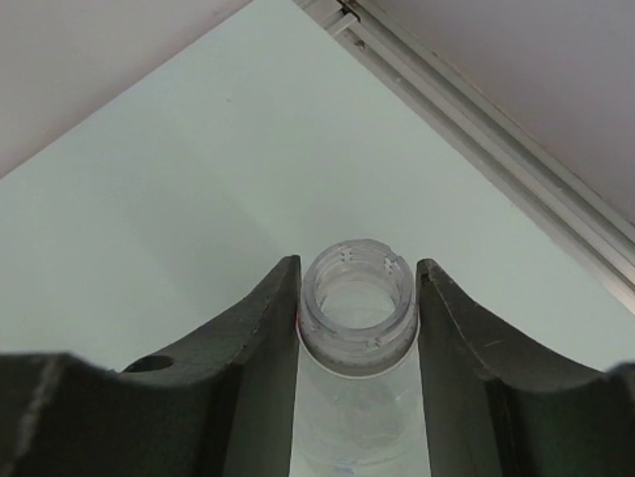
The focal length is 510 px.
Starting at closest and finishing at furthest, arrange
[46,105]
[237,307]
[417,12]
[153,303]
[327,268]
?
1. [237,307]
2. [327,268]
3. [153,303]
4. [46,105]
5. [417,12]

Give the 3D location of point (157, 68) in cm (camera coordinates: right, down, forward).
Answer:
(-12.3, -13.2, 40.0)

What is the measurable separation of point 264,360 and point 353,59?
1.101ft

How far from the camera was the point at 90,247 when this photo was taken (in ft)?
1.181

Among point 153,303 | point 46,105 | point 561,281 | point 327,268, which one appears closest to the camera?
point 327,268

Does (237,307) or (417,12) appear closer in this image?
(237,307)

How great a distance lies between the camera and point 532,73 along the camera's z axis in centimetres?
34.0

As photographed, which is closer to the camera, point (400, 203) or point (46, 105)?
point (400, 203)

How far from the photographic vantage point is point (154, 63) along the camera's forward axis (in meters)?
0.403

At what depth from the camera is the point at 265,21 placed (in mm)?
403

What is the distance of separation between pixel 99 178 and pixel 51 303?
91 mm

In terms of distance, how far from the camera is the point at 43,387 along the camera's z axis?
3.6 cm

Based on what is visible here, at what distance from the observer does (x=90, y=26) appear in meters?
0.347

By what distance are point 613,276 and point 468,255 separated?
9.9 cm

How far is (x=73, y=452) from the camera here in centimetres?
4.0

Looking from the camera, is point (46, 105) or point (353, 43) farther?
point (353, 43)

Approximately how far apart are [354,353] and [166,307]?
0.240 metres

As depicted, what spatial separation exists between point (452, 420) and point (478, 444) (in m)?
0.019

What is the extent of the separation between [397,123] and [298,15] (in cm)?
12.6

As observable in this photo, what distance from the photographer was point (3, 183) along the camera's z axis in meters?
0.383

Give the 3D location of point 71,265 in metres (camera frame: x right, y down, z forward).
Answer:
(-0.164, 0.018, 0.358)

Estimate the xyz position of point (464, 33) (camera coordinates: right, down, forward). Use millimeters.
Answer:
(111, -155, 371)

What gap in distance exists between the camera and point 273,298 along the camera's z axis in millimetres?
112
